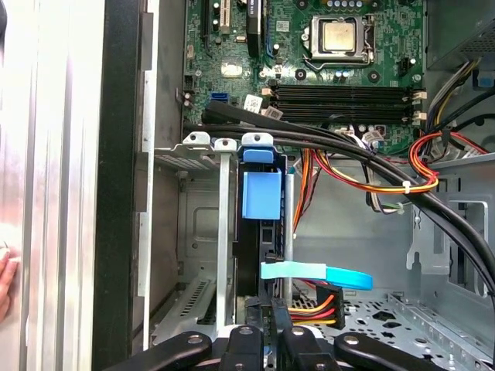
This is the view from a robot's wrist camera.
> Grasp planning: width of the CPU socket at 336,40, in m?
0.050m.
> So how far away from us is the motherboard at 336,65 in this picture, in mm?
311mm.
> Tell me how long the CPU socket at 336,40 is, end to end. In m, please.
0.073m.
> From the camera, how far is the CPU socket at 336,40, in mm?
308mm.
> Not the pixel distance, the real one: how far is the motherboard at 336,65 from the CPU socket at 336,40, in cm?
2.4cm.
